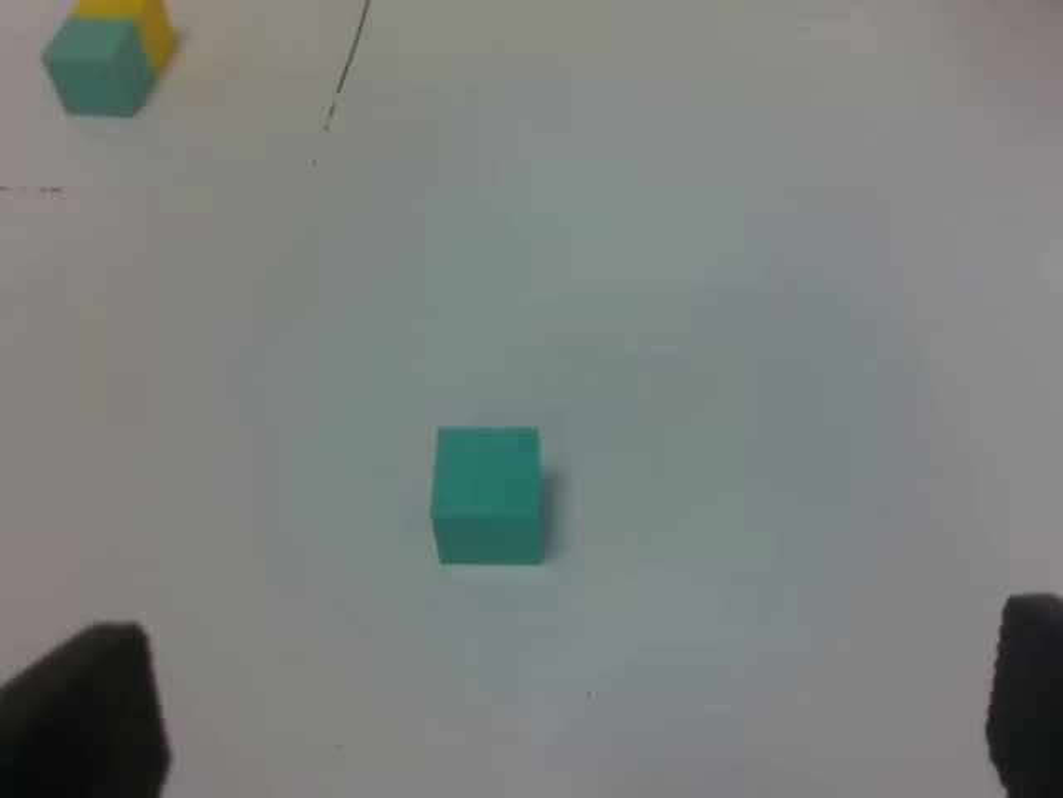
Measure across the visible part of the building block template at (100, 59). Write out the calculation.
Actual size ≈ 7.4 cm
Endpoints: (44, 59), (170, 59)
Size in the image = 170 − 44 = 126 px
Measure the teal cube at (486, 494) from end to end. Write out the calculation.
Actual size ≈ 5.3 cm
Endpoints: (486, 428), (486, 564)
Size in the image = 564 − 428 = 136 px
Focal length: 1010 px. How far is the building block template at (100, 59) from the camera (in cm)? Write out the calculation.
Depth = focal length × actual size ÷ size in the image = 1010 × 7.4 ÷ 126 = 59.3 cm
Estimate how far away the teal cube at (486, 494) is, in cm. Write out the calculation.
Depth = focal length × actual size ÷ size in the image = 1010 × 5.3 ÷ 136 = 39.4 cm
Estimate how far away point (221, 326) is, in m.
0.473
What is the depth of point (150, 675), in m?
0.119
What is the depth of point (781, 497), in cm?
41.6
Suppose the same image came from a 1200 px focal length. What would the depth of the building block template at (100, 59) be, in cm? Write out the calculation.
Depth = focal length × actual size ÷ size in the image = 1200 × 7.4 ÷ 126 = 70.5 cm
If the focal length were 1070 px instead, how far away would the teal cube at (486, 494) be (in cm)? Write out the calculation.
Depth = focal length × actual size ÷ size in the image = 1070 × 5.3 ÷ 136 = 41.7 cm
